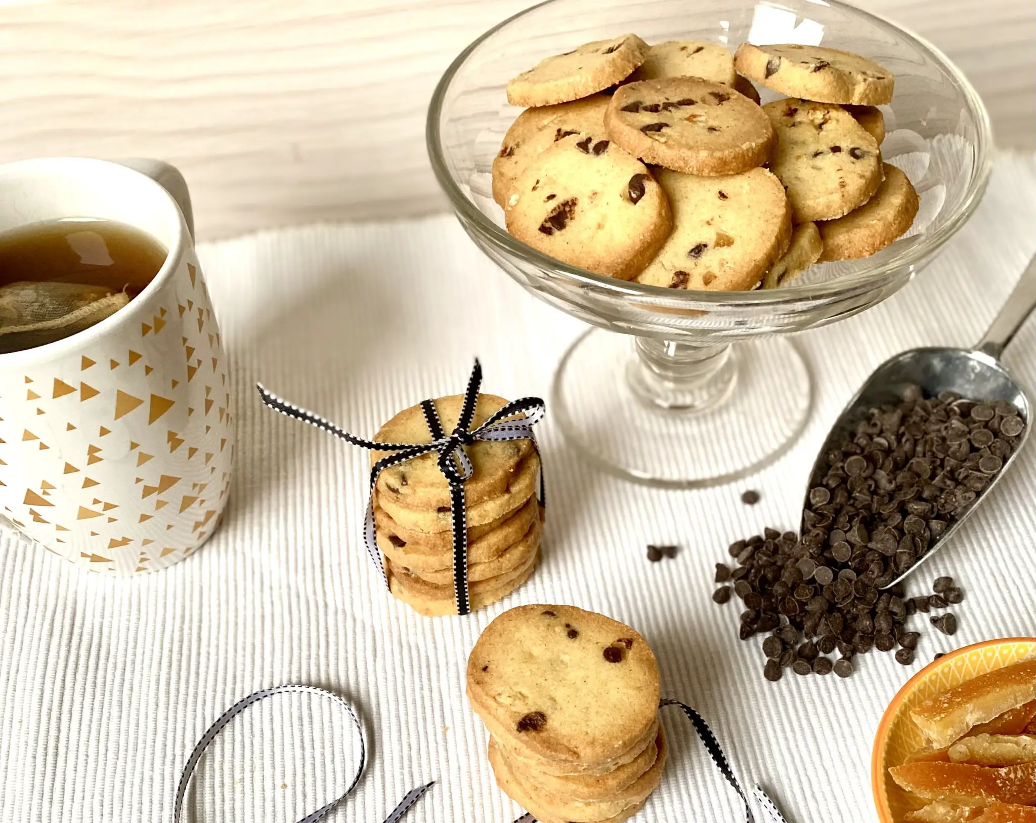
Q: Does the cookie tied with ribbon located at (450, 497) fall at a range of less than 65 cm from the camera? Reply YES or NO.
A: YES
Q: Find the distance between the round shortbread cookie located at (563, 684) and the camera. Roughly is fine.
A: 41 cm
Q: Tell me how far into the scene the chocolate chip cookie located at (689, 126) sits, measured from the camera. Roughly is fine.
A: 45 cm
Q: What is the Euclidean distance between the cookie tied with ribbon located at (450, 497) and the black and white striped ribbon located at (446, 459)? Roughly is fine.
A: 1 cm
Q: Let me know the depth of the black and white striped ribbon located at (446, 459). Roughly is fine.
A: 45 cm
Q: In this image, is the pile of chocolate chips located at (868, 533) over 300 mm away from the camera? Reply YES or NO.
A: YES
